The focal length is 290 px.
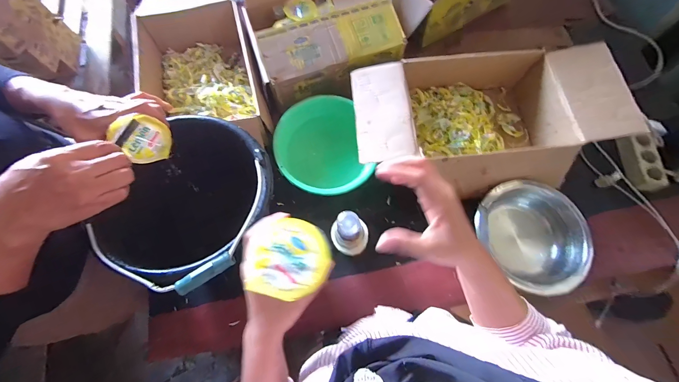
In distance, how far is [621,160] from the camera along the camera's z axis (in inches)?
27.51

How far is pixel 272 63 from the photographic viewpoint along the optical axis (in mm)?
631

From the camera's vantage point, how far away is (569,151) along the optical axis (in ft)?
1.826

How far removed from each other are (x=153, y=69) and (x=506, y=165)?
884 mm

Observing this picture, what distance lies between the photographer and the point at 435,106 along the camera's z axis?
70.1 cm

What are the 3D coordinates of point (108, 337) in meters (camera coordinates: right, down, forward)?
(-0.843, 0.533, 1.044)

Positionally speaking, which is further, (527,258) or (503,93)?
(503,93)

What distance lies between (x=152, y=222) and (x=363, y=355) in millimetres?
439

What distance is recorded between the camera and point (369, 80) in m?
0.633

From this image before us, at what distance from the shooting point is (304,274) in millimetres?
262

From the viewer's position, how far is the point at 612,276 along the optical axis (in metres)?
0.765

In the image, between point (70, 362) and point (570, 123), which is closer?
point (570, 123)

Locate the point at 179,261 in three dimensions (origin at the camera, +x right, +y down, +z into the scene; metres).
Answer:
(-0.300, 0.132, 0.536)

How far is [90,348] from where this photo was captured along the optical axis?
3.295 ft

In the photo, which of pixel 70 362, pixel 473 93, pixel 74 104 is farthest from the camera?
pixel 70 362

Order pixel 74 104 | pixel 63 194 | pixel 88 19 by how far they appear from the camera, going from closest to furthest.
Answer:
1. pixel 63 194
2. pixel 74 104
3. pixel 88 19

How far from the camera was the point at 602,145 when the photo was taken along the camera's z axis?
2.338 ft

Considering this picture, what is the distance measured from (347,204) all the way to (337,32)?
39.4cm

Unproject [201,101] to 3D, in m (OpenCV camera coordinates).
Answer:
(-0.329, -0.214, 0.685)

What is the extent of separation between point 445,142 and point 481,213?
190 mm

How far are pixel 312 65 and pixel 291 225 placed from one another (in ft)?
1.558

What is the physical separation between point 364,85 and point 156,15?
55.0 cm
